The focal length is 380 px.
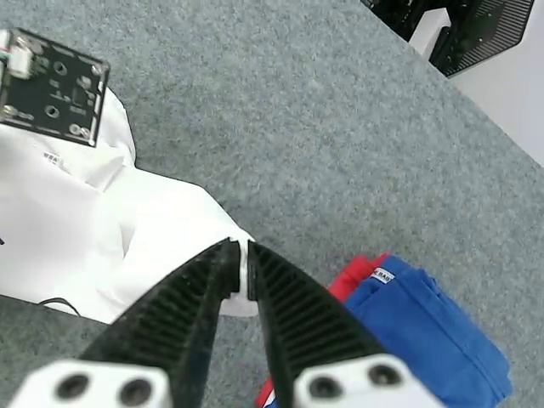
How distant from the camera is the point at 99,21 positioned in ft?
1.055

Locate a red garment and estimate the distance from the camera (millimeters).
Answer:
[357, 275], 351 millimeters

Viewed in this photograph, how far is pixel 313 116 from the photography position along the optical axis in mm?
380

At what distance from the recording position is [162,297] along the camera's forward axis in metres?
0.102

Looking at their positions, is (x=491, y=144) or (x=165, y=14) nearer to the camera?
(x=165, y=14)

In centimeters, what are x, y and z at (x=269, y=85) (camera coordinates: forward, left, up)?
(36.7, -0.2, 10.7)

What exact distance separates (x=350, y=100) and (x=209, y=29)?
15.5cm

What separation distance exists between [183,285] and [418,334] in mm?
286

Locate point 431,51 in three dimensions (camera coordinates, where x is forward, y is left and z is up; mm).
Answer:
(1308, -554, 496)

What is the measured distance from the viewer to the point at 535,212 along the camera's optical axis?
1.562 feet

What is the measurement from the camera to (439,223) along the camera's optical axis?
42.2 centimetres

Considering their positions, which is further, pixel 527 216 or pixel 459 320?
pixel 527 216

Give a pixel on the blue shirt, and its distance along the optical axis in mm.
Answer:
(416, 319), 329 mm

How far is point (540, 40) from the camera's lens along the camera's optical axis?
995mm

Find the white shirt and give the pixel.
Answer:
(162, 230)

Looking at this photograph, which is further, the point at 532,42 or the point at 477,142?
the point at 532,42

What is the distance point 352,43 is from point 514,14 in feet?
3.529

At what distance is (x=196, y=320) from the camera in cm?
9.5

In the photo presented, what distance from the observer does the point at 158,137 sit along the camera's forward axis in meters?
0.327

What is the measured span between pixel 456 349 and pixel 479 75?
1069 mm
